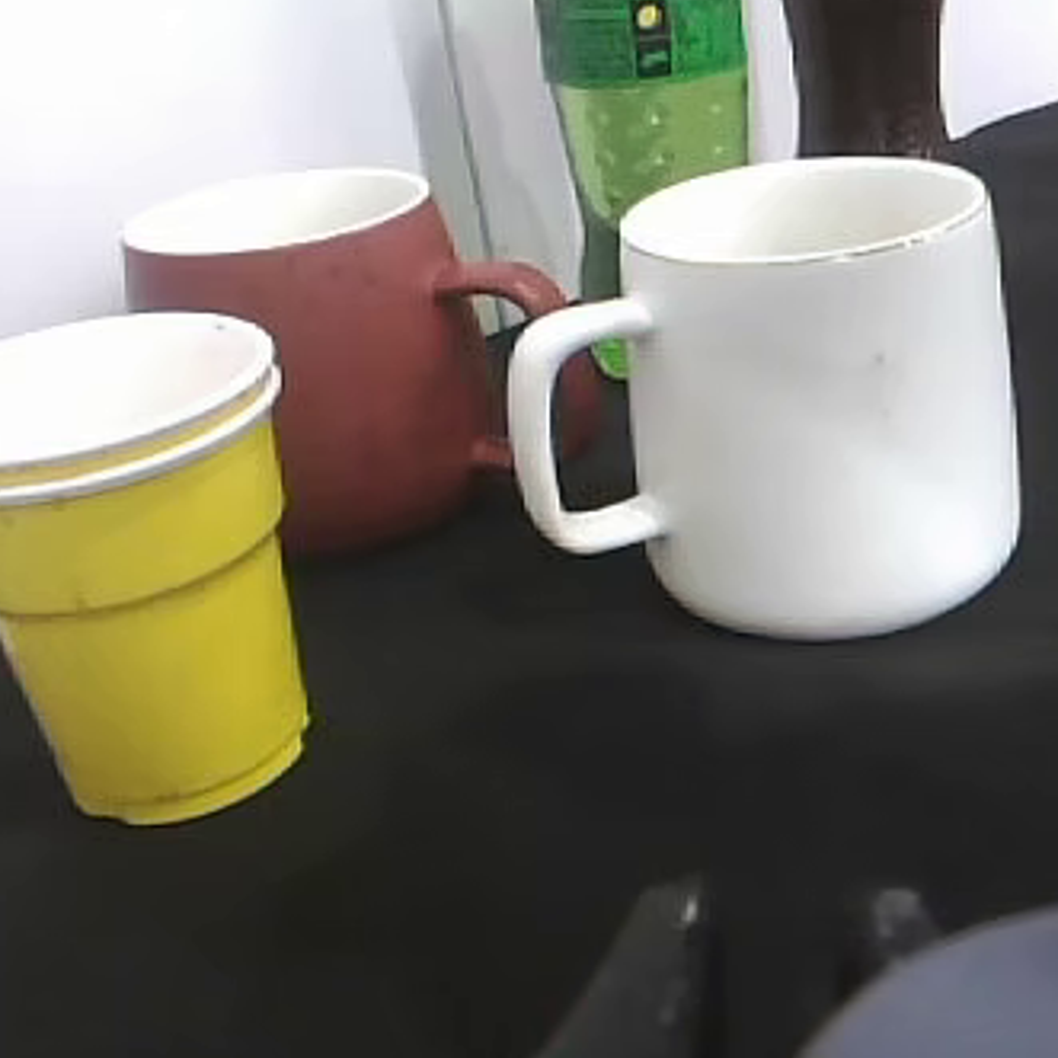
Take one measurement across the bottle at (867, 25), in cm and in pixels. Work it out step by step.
Real span: about 5.2 cm
Endpoints: (791, 25), (941, 25)
Span in the image = 941 - 791 = 150 px
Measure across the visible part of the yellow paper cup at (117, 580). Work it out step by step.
Real span: about 10.3 cm
Endpoints: (55, 331), (177, 818)
Span in the image = sqrt((177 - 55)^2 + (818 - 331)^2) = 502 px
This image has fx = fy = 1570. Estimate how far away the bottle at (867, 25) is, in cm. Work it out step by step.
Depth = focal length * real span / span in the image = 1570 * 5.2 / 150 = 54.4 cm
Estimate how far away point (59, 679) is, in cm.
29.2
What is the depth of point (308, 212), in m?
0.437
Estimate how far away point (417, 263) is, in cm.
39.5
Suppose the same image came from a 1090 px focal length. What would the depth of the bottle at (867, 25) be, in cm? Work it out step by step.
Depth = focal length * real span / span in the image = 1090 * 5.2 / 150 = 37.8 cm
